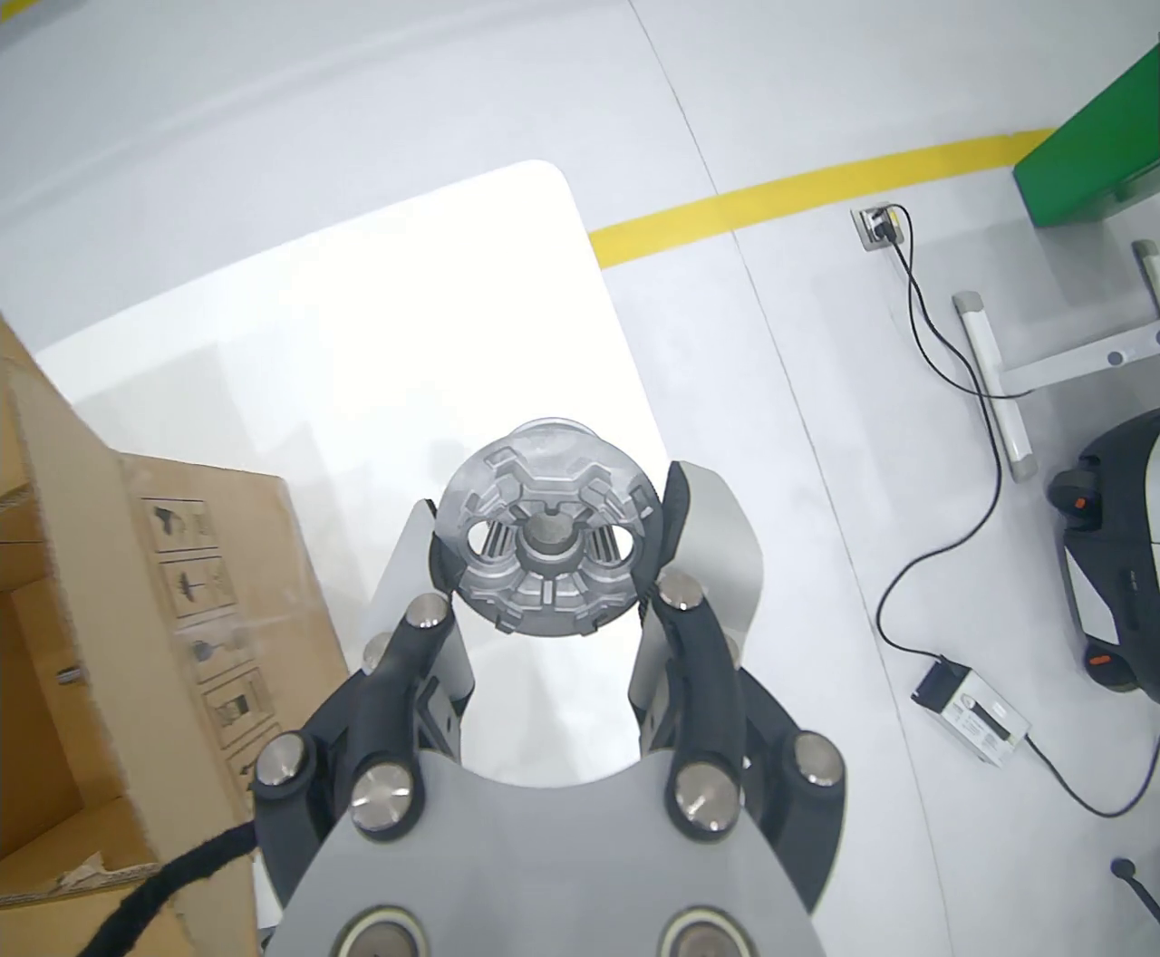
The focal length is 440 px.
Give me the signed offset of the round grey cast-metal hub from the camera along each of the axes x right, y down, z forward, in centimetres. [-0.3, 1.6, 11.4]
